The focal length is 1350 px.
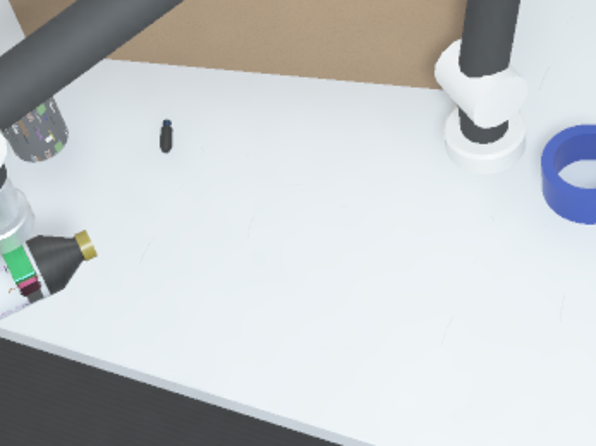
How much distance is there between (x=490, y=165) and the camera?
154.7 cm

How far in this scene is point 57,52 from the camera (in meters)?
1.139

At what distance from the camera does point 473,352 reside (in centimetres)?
143.6

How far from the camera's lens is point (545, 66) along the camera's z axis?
164.5 cm

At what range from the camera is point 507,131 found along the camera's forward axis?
1.552 metres

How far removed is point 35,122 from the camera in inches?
63.89

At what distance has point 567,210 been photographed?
1.497 metres

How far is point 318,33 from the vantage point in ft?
5.313
